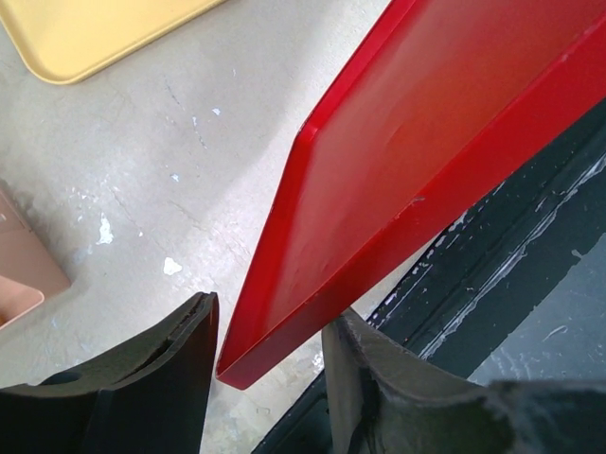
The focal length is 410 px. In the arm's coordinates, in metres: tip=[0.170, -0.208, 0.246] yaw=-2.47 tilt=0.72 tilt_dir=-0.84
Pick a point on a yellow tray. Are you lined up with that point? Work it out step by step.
Yellow tray: at (73, 35)
Spot straight below the gripper: (292, 230)
Error right in the image: about -0.195 m
Error up in the image: about 0.172 m
Image right, in the arm's axes = (cos(yaw), sin(yaw)) = (cos(-2.47), sin(-2.47)) = (-0.783, -0.622)
Image up, in the arm's axes = (-sin(yaw), cos(yaw)) = (0.622, -0.783)
Move = error right * image right + error up * image up = -0.195 * (-0.783, -0.622) + 0.172 * (0.622, -0.783) = (0.260, -0.013) m
Goal = tip + move = (0.170, -0.208) + (0.260, -0.013) = (0.430, -0.221) m
Length of the move = sqrt(0.260^2 + (-0.013)^2) = 0.260 m
Lined up (within 0.02 m)? 0.260 >= 0.02, so no
